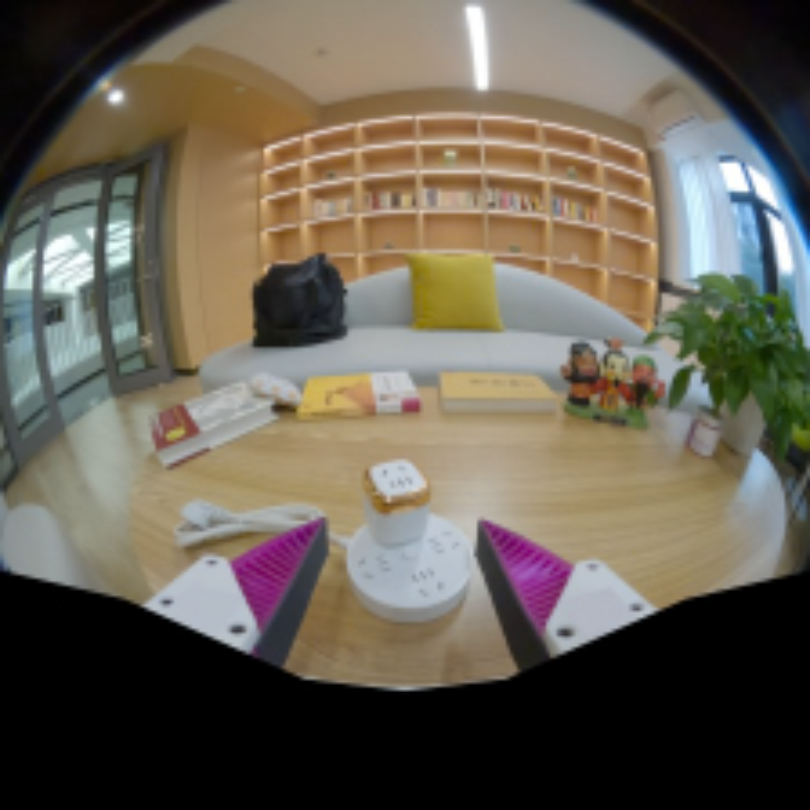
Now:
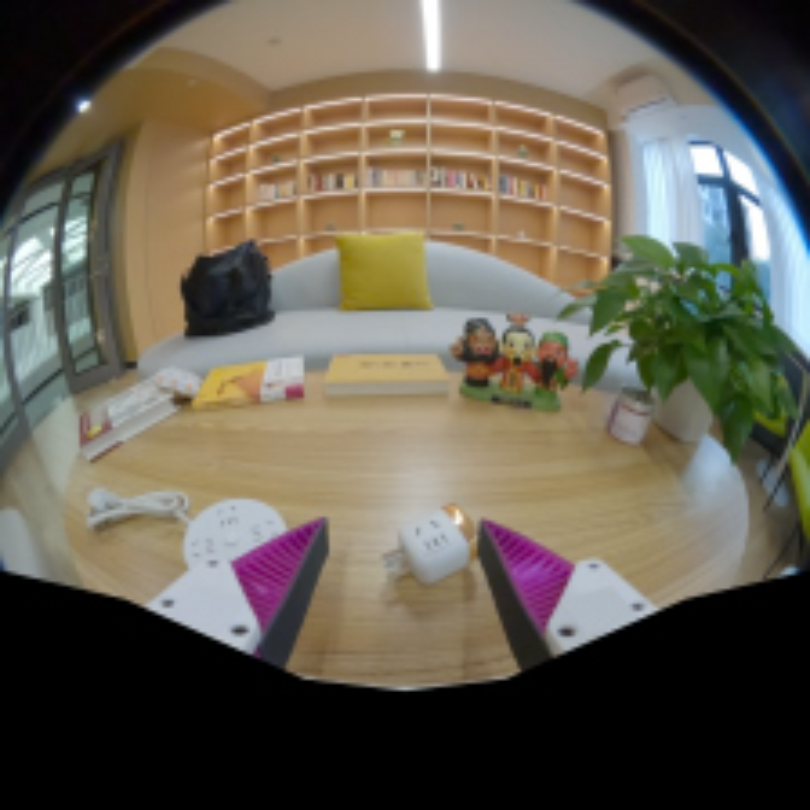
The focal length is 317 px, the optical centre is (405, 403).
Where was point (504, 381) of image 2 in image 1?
[602, 401]
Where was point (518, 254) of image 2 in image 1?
[571, 276]
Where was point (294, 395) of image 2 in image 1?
[411, 409]
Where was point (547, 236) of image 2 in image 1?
[598, 259]
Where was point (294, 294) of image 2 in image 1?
[366, 310]
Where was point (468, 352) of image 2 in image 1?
[576, 373]
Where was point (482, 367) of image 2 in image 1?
[586, 387]
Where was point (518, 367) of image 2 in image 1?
[617, 387]
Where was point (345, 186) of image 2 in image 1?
[402, 204]
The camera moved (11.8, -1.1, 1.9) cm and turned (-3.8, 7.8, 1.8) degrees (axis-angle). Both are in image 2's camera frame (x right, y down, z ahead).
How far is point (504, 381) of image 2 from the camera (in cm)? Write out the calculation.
Match in image 1: (602, 401)
Lens distortion: too large to triangulate
Depth by eye ~ 51.0 cm
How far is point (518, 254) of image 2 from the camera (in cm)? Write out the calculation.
Match in image 1: (571, 276)
Lens distortion: too large to triangulate
Depth by eye ~ 256.3 cm
